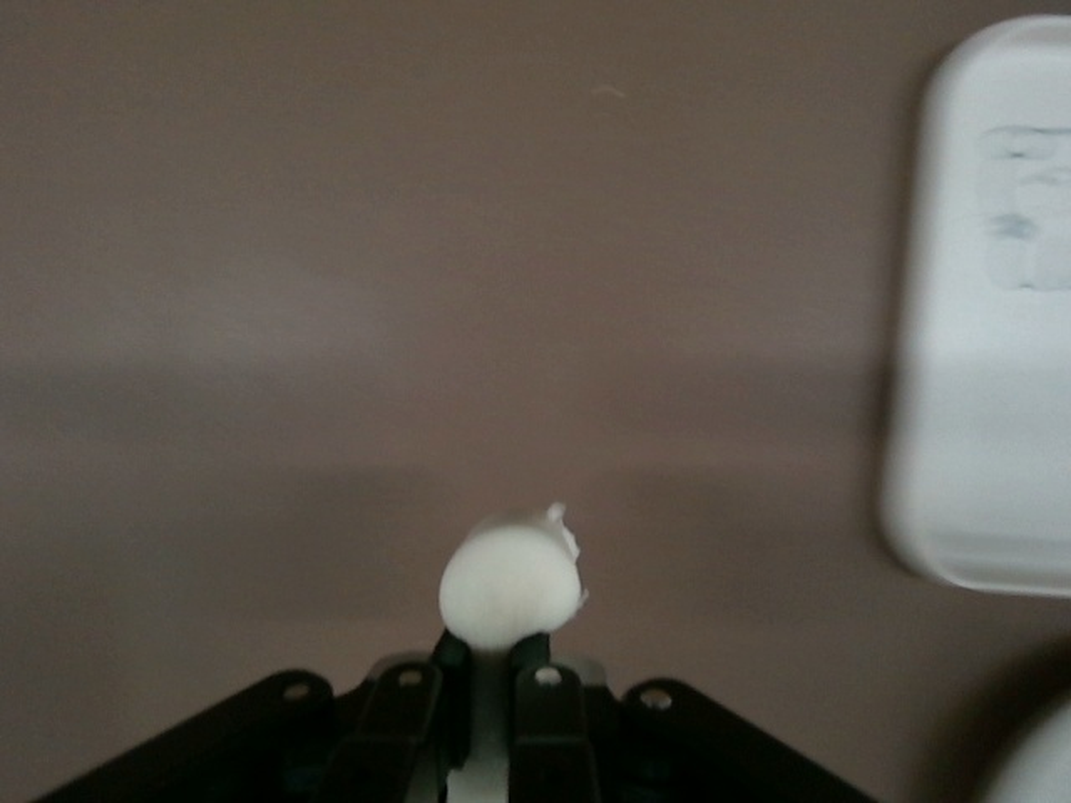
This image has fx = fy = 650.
Tell me if the small pale bun would slide into a 0.5 inches opening without touching the sides. nope
